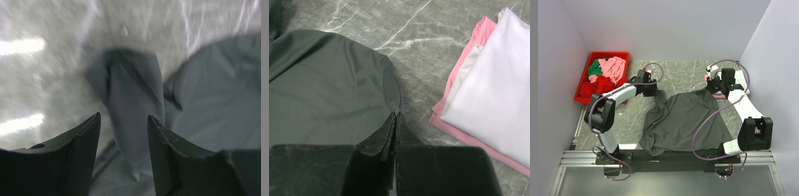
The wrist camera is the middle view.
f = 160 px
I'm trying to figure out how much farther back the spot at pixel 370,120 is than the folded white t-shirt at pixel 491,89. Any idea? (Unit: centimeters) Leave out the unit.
4.6
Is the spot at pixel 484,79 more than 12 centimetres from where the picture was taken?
Yes
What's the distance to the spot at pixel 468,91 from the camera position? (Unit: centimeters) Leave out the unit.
23.9
